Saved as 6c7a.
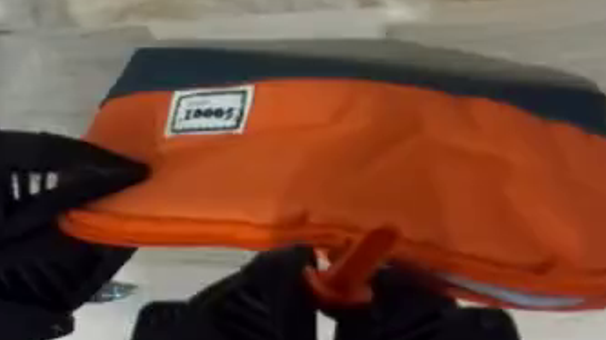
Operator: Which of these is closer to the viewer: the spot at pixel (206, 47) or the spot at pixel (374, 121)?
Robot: spot at pixel (374, 121)
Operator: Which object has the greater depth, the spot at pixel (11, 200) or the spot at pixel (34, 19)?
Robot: spot at pixel (34, 19)
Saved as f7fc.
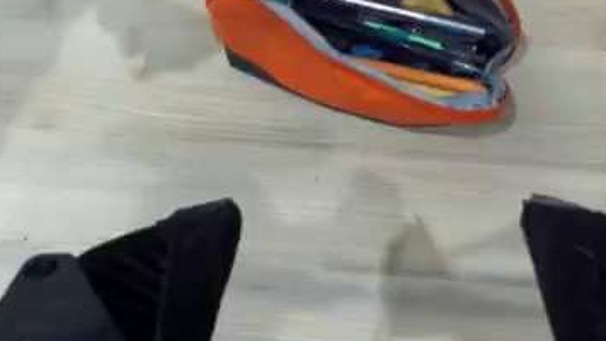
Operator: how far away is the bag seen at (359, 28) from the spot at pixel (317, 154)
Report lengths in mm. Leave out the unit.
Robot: 101
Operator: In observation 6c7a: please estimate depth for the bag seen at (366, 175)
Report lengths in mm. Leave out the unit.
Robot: 223
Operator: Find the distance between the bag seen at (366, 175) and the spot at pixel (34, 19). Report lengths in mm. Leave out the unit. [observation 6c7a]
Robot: 189
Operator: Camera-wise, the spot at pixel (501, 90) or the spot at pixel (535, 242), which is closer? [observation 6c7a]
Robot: spot at pixel (535, 242)
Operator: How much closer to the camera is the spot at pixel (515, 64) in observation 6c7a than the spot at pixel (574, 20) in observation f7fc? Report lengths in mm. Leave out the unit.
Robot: 182
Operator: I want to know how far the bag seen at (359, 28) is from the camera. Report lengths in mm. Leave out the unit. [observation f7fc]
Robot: 450
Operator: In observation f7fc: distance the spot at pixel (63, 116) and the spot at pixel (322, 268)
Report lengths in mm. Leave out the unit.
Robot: 249
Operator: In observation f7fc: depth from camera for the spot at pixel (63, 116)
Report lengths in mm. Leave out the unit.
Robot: 537
